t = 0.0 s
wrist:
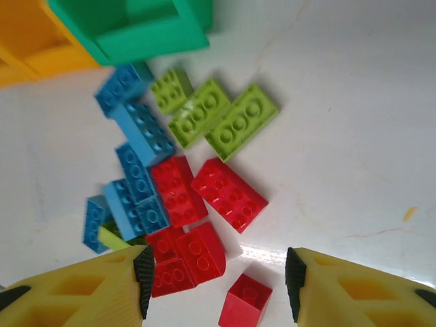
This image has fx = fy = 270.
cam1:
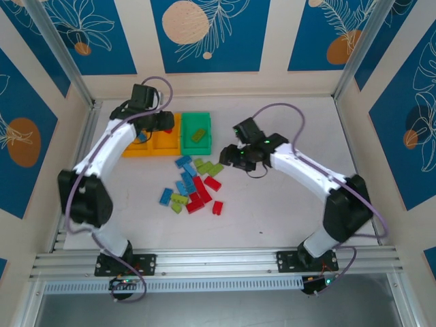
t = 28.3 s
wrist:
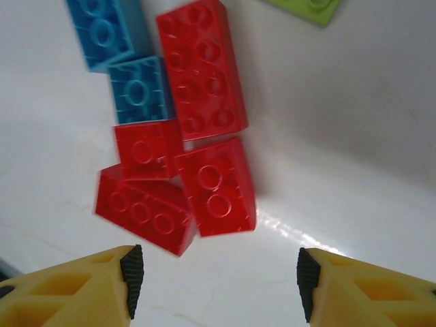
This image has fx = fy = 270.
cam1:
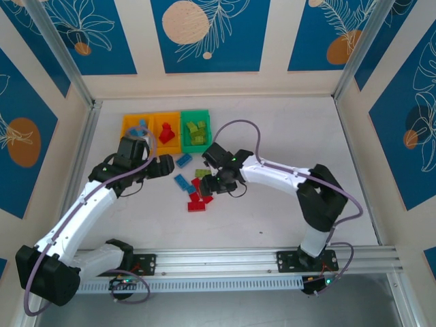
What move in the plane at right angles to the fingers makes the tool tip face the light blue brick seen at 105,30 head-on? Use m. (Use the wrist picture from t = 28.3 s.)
You'd go 0.060 m to the left and 0.072 m up.
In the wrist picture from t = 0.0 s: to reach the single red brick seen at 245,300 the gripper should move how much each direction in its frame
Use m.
Move 0.022 m to the right, 0.130 m down and 0.079 m forward.
